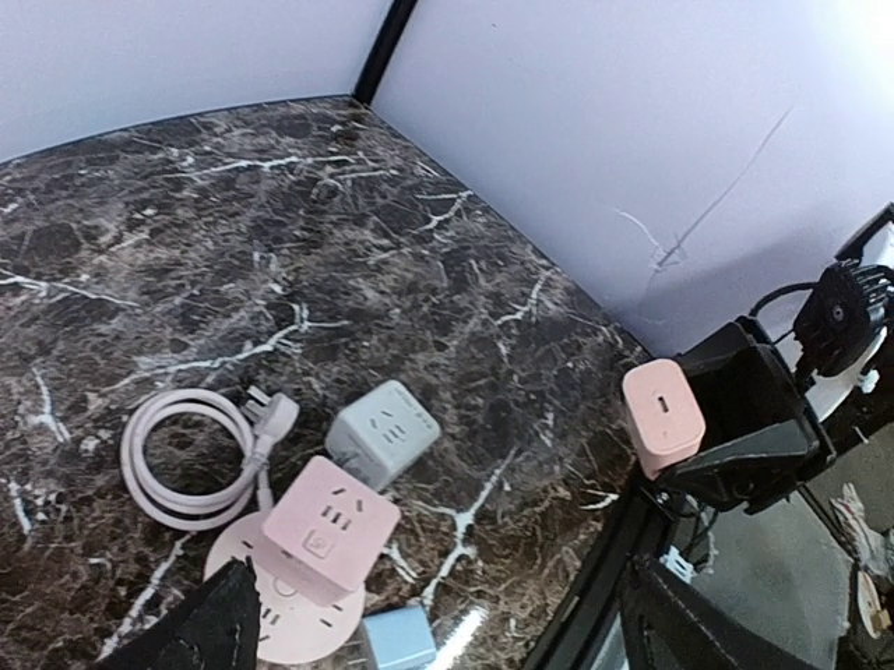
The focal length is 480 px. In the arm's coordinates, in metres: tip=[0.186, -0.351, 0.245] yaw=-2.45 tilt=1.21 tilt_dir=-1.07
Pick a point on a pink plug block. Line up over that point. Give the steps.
Pink plug block: at (327, 531)
Spot straight below the gripper: (289, 648)
Gap right in the image ≈ 0.004 m
Gap up in the image ≈ 0.060 m
Image right, in the arm's axes = (cos(yaw), sin(yaw)) = (cos(-2.45), sin(-2.45)) = (-0.770, -0.638)
Image up, in the arm's axes = (-sin(yaw), cos(yaw)) = (0.638, -0.770)
Move = gap right × image right + gap up × image up = 0.004 × (-0.770, -0.638) + 0.060 × (0.638, -0.770) = (0.035, -0.049) m
Goal = tip + move = (0.186, -0.351) + (0.035, -0.049) = (0.221, -0.400) m
Distance to move = √(0.035² + (-0.049)²) = 0.060 m
Already lined up (within 0.02 m)? 0.060 ≥ 0.02, so no
